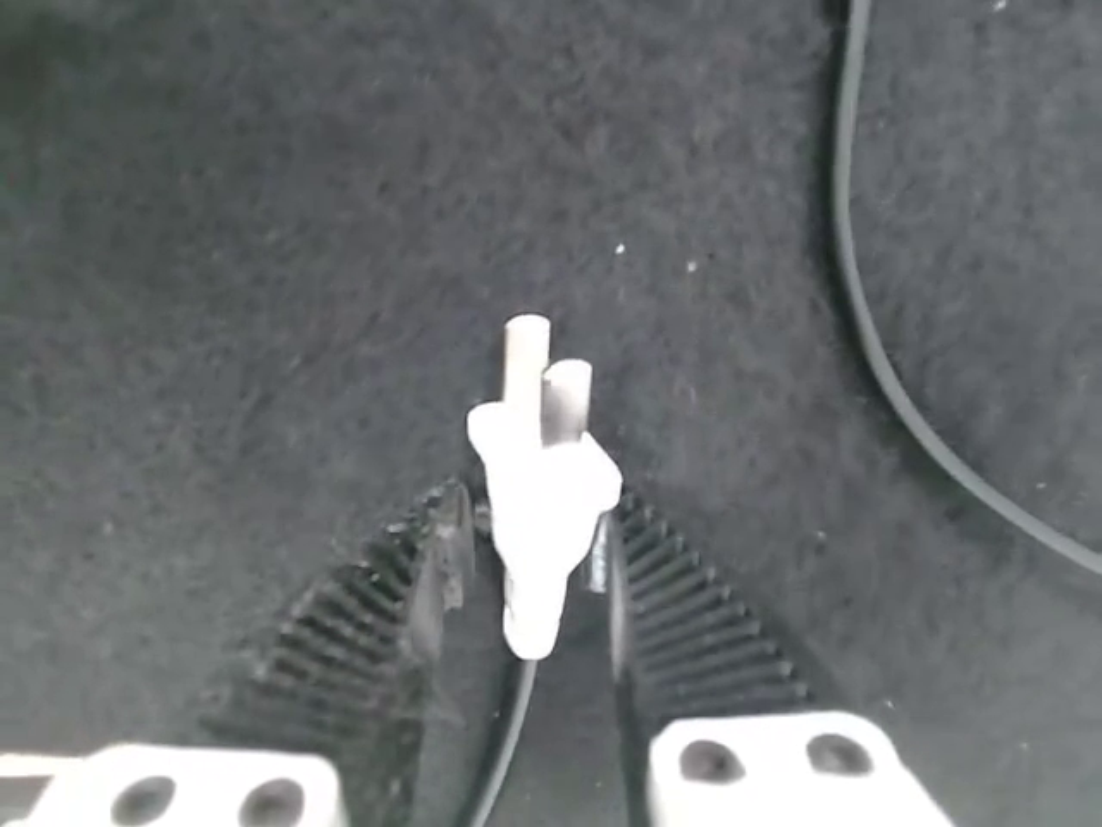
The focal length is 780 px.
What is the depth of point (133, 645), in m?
0.122
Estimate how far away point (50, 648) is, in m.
0.121
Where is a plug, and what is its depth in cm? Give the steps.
Pixel: (543, 476)
Edges: (487, 495), (619, 471)
Size in the image = √((619 - 487)² + (495 - 471)²) = 134 px
True size ≈ 2.0 cm
Distance = focal length · true size / size in the image = 780 · 2.0 / 134 = 11.6 cm
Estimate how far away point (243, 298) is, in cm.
10.6
